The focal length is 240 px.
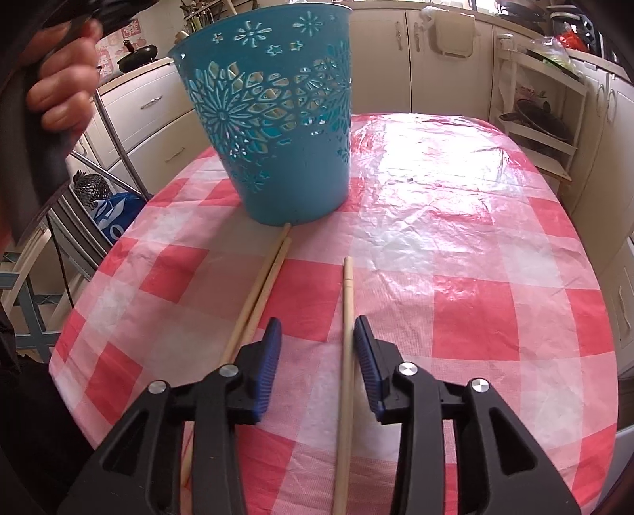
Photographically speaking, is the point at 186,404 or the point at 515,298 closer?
the point at 186,404

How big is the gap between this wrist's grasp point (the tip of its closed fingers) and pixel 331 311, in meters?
0.017

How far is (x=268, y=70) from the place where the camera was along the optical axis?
9.7 cm

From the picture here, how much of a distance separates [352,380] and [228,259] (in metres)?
0.128

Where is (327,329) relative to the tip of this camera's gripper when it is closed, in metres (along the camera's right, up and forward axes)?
(0.004, 0.001, 0.004)

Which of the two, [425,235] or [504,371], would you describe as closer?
[504,371]

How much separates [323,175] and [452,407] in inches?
6.32

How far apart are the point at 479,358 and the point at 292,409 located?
102mm

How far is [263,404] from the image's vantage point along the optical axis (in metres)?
0.075

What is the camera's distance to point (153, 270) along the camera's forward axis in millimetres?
186

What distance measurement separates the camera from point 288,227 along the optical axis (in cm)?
19.0

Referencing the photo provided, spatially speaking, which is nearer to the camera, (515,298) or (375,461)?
(375,461)

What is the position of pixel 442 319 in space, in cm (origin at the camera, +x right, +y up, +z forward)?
(7.1, -3.1, 12.4)

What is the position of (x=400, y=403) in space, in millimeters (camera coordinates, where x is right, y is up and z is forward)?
(27, -45, 67)

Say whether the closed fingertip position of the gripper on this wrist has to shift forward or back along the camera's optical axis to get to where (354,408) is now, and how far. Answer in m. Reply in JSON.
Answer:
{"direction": "back", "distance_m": 0.027}

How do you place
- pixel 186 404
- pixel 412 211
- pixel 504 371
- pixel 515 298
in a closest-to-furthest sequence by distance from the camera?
pixel 186 404, pixel 504 371, pixel 515 298, pixel 412 211

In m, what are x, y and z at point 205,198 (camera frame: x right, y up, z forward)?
(-0.128, 0.075, 0.248)

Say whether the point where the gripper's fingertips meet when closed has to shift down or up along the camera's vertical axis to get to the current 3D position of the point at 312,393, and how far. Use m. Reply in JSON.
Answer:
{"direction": "down", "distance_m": 0.028}

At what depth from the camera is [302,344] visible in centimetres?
12.9

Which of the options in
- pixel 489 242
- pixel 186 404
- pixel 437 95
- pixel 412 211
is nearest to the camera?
pixel 186 404

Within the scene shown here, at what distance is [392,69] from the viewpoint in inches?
30.03

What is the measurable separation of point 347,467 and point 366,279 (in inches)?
4.32

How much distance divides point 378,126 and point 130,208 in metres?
0.690

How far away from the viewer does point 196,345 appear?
0.136 m

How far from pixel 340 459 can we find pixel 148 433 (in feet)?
0.274

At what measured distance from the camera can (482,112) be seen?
0.736 metres

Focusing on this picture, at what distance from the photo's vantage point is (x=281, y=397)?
0.363 ft
